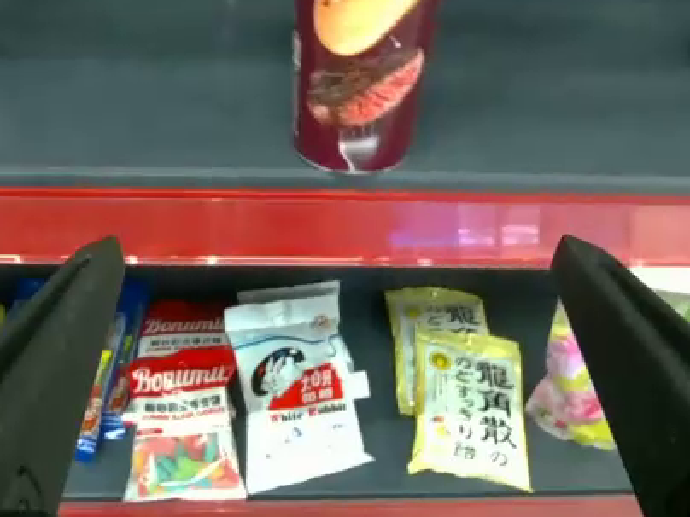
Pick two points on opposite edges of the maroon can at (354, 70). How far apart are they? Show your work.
Actual size ≈ 6.0 cm
Edges: (298, 70), (424, 70)
Size in pixels = 424 - 298 = 126 px
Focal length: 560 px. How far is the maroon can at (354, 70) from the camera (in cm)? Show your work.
Depth = focal length * actual size / size in pixels = 560 * 6.0 / 126 = 26.7 cm
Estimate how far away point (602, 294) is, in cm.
10.6
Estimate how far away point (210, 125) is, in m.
0.33
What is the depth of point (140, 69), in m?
0.38
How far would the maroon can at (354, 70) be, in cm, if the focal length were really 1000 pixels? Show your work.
Depth = focal length * actual size / size in pixels = 1000 * 6.0 / 126 = 47.6 cm
